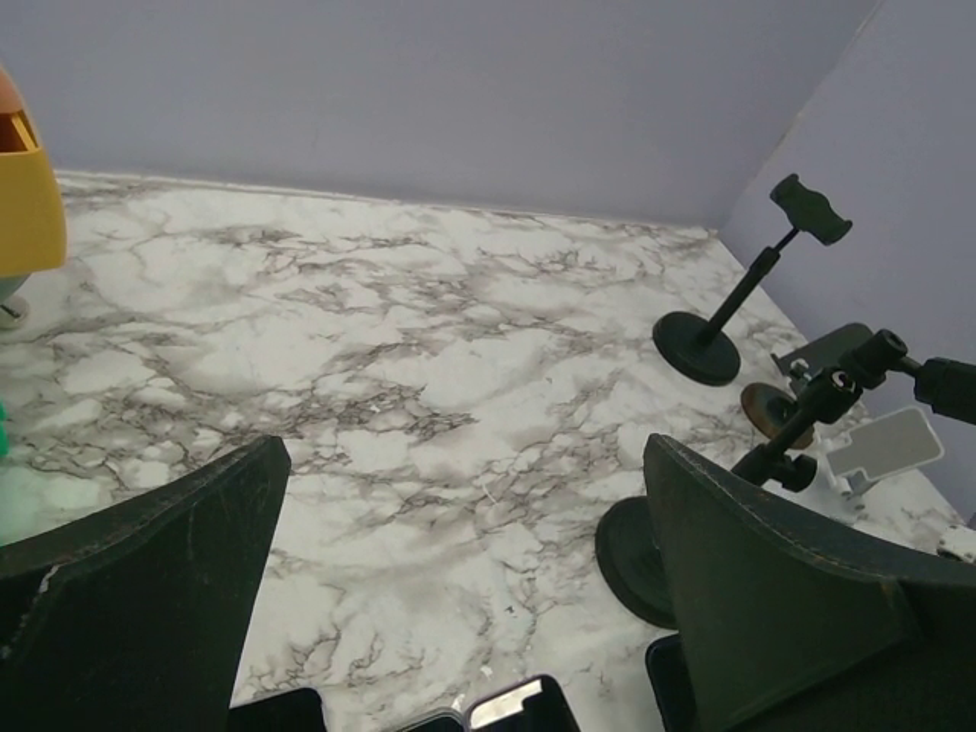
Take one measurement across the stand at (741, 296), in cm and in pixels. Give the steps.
True size ≈ 22.7 cm
Opposite edges: (678, 369), (827, 199)
Size in the image = √((827 − 678)² + (369 − 199)²) = 226 px
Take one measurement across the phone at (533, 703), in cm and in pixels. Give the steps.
True size ≈ 6.0 cm
Opposite edges: (476, 703), (568, 703)
Size in the image = 568 − 476 = 92 px
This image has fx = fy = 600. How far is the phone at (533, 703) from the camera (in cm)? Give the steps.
Distance = focal length × true size ÷ size in the image = 600 × 6.0 ÷ 92 = 39.1 cm
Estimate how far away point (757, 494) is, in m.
0.103
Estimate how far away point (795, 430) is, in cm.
37.9
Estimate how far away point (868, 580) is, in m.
0.062
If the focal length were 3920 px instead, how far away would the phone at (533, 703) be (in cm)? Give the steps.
Distance = focal length × true size ÷ size in the image = 3920 × 6.0 ÷ 92 = 255.7 cm
